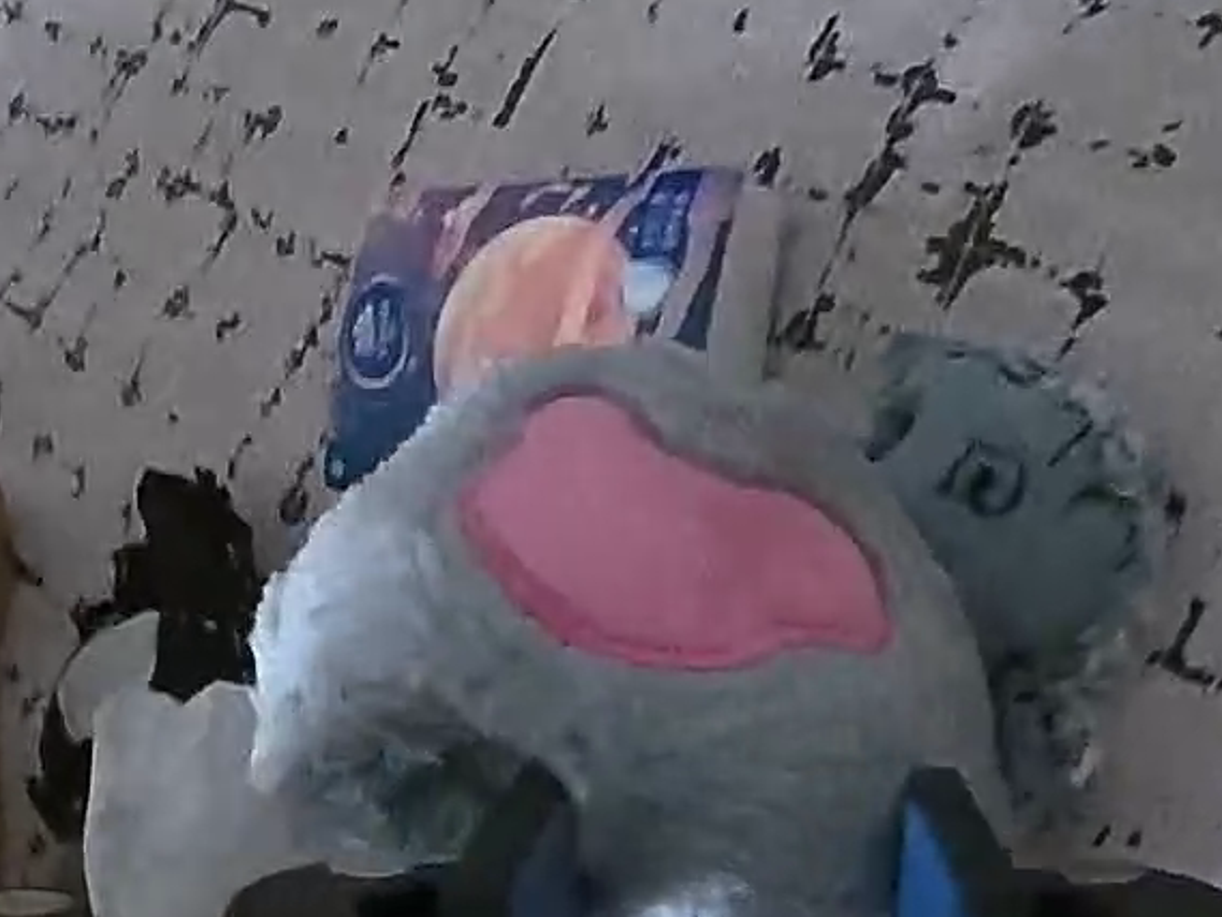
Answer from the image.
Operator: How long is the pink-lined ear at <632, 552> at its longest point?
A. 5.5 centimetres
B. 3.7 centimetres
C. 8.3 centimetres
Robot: B. 3.7 centimetres
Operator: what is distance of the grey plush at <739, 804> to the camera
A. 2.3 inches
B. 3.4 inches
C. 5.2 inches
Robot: C. 5.2 inches
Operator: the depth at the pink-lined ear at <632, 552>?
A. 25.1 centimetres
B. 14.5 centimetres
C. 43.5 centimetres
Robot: B. 14.5 centimetres
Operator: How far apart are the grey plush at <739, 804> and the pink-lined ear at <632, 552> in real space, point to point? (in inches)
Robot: 1.0 inches.
